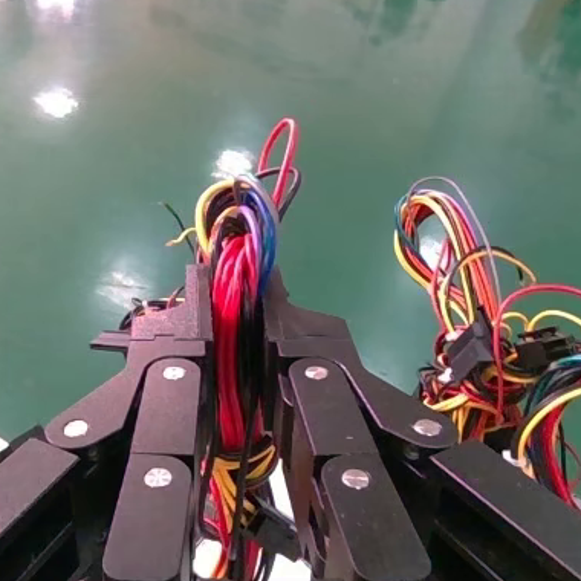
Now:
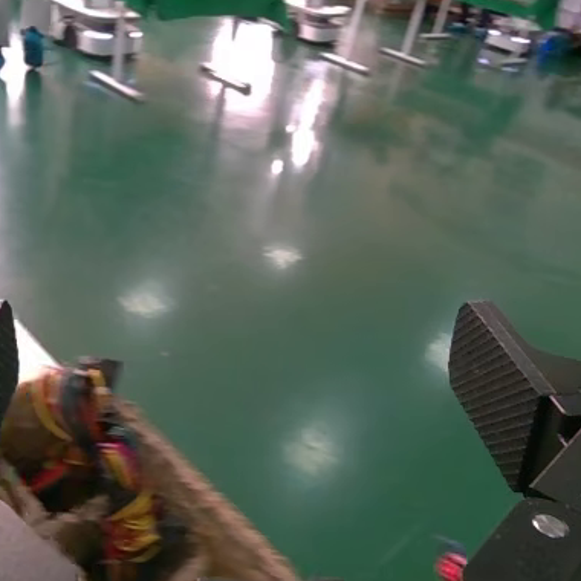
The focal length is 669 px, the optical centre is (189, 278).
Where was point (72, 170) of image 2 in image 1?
out of view
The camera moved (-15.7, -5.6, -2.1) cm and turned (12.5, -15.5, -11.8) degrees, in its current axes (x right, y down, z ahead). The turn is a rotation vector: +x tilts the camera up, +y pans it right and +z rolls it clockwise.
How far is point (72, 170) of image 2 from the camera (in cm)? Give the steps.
Same point in image 1: out of view, so can't triangulate
Estimated depth ≈ 299.8 cm
